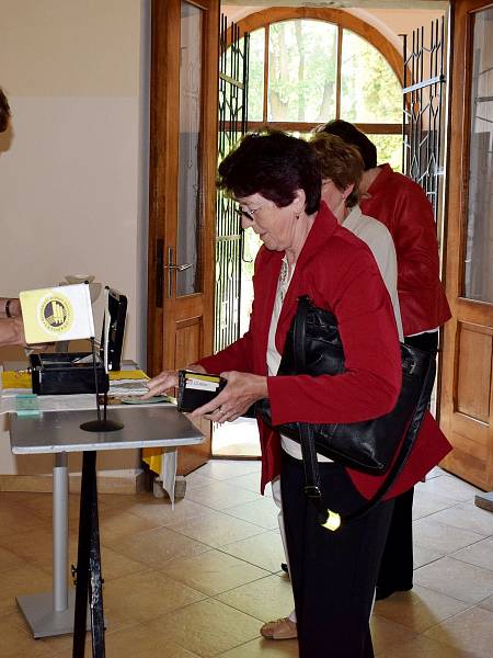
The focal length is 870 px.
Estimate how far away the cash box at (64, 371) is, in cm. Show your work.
Edge pixels: (30, 376), (108, 374)
Real size: about 21.7 cm
Size in pixels = sqrt((108 - 30)^2 + (376 - 374)^2) = 78 px
Depth = focal length * real size / size in pixels = 870 * 21.7 / 78 = 242.0 cm
